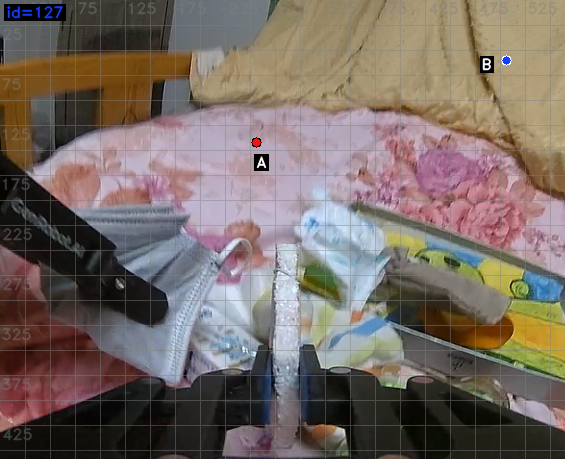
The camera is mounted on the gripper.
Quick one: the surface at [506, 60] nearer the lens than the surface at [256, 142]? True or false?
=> False.
